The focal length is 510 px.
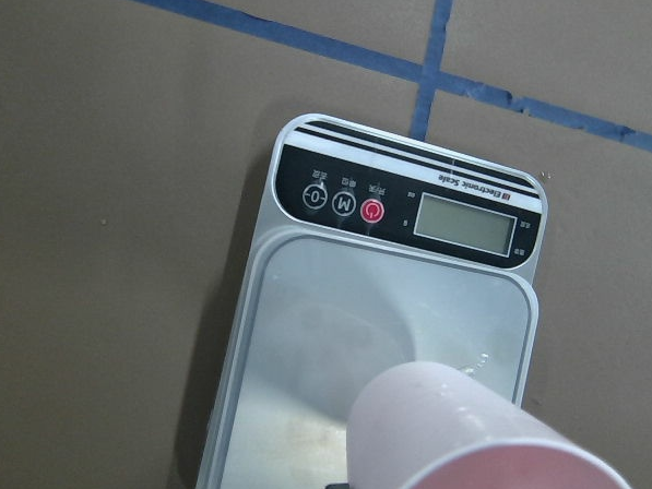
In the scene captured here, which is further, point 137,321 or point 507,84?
point 507,84

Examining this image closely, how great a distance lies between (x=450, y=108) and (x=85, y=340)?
0.723 feet

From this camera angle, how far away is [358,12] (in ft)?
0.86

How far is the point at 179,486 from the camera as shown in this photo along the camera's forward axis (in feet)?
0.83

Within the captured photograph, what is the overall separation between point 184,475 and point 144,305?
8.8 centimetres

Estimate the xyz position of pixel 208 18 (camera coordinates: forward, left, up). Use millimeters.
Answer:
(245, 57, 110)

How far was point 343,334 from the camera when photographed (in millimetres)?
233

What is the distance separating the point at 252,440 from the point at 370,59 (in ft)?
0.64

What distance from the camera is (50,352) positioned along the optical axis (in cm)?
23.6

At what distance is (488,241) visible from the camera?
26.3cm

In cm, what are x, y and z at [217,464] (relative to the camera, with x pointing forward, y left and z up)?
(22.3, 4.8, -9.7)

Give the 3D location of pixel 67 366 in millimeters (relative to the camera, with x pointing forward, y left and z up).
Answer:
(238, 122, -58)

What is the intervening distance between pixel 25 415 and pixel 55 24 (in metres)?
0.18

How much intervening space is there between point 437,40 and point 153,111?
0.15 m

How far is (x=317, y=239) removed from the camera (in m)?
0.23

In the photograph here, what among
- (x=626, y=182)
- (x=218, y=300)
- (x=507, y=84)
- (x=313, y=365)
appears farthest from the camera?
(x=626, y=182)

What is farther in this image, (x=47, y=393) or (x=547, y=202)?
(x=547, y=202)

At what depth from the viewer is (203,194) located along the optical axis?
24.9 cm

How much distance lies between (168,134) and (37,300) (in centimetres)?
9.9

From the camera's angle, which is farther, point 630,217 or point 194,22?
point 630,217

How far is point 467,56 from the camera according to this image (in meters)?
0.28

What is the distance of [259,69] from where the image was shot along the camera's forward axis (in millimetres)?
252

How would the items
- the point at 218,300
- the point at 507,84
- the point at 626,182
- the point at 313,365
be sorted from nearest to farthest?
the point at 313,365
the point at 218,300
the point at 507,84
the point at 626,182
